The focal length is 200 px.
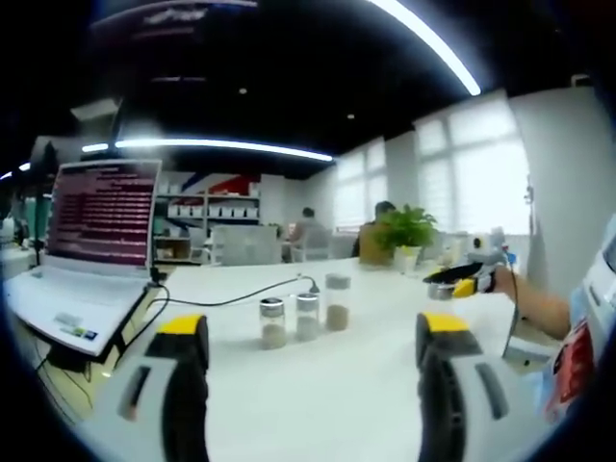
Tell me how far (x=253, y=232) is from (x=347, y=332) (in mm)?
1403

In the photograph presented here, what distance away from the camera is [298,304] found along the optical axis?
0.371 meters

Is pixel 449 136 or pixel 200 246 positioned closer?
pixel 449 136

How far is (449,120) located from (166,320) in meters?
3.335

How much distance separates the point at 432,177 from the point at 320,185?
323.1 centimetres

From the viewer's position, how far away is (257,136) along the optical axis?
3676 mm

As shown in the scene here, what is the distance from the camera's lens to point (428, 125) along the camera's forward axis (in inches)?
93.88

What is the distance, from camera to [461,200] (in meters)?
2.061

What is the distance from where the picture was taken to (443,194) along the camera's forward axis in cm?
230.8

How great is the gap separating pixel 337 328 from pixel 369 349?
10.3 centimetres

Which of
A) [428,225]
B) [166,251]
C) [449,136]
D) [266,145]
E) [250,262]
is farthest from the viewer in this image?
[166,251]

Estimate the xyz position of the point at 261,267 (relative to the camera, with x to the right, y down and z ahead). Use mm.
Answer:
(-310, 230, 1161)

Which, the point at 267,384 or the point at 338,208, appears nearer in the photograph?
the point at 267,384

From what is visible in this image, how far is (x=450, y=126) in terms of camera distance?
205.6cm

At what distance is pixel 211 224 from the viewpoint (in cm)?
462.0

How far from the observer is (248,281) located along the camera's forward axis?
816 mm

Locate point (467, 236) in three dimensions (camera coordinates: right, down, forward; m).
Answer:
(0.887, 0.044, 0.908)
